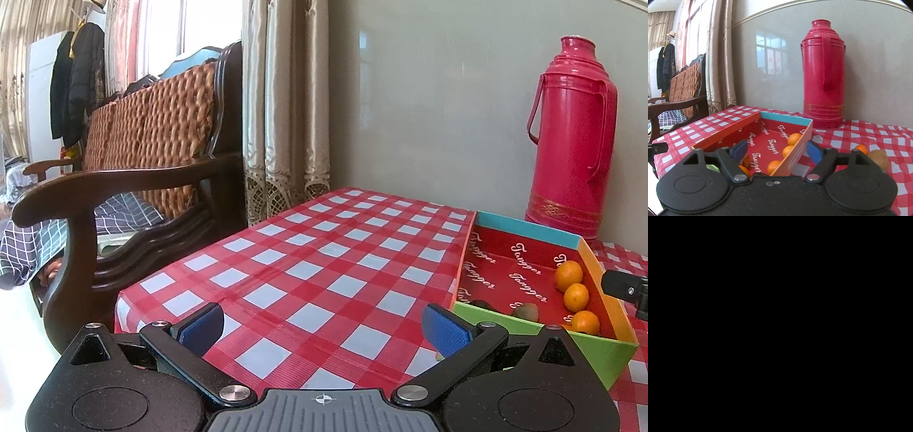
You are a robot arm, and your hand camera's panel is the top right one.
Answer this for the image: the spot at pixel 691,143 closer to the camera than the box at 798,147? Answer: no
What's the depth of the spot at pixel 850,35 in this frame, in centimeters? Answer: Somewhere near 34.7 centimeters.
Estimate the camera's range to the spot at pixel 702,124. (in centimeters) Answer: Somewhere near 43.1 centimeters.
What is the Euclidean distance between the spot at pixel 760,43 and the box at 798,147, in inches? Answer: It's about 22.6 inches.
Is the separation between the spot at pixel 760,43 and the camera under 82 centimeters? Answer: yes
